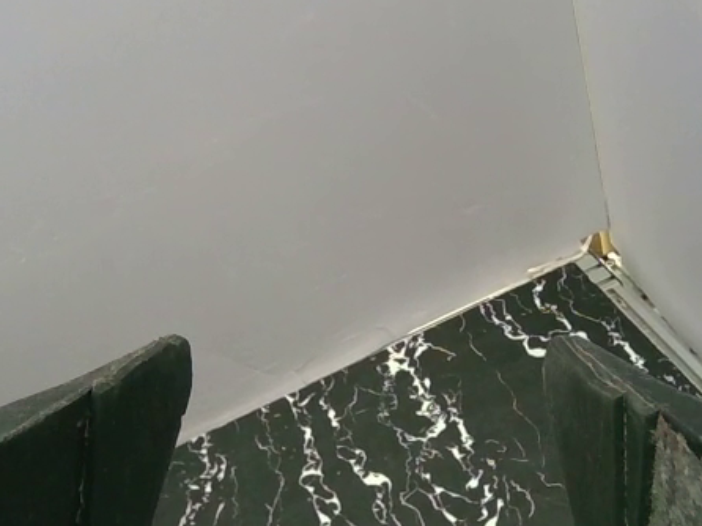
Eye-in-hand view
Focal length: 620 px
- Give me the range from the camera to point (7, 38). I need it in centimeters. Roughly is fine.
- ~56cm
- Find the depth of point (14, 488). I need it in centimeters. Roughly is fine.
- ~8cm
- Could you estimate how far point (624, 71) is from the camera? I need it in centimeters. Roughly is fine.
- ~57cm
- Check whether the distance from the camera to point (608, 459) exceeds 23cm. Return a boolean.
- false
